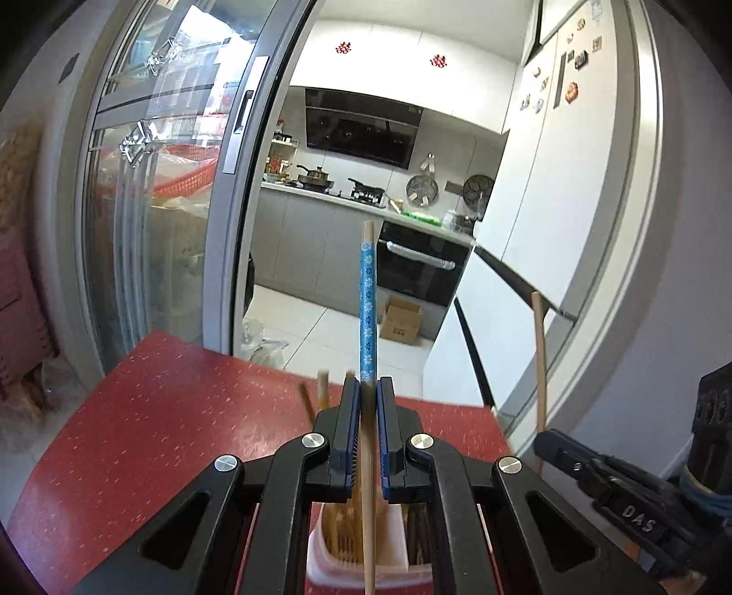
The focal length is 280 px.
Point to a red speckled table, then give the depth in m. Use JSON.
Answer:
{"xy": [174, 403], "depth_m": 0.354}

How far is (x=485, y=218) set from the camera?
1.21 meters

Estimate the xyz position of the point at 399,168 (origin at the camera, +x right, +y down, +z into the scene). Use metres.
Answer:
(0.244, -1.169, 2.073)

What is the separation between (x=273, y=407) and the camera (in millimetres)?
428

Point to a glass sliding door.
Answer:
(151, 219)

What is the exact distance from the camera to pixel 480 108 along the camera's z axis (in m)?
1.44

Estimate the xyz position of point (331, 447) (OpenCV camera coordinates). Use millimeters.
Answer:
(-11, 40, 77)

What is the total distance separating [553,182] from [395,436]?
0.80m

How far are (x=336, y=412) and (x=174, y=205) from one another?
0.67 m

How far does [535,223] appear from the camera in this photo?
671 mm

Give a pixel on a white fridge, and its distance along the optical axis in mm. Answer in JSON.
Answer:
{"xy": [540, 192], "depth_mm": 657}

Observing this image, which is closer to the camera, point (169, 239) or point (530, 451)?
point (530, 451)

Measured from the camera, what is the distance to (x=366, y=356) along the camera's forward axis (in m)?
0.12

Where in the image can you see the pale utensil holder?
(330, 565)

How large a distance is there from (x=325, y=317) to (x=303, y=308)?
17.7 cm

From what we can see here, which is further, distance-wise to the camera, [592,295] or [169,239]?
[169,239]

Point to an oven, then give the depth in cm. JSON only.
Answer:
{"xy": [421, 270], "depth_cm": 185.6}

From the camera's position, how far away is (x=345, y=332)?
1.84 meters

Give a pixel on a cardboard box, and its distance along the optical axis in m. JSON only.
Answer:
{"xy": [403, 317], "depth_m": 1.820}

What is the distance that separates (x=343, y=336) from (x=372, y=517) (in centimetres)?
168.9

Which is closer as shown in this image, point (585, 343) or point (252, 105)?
point (252, 105)

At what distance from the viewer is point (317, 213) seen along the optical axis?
5.953 ft

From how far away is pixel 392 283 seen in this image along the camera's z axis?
192.1 cm
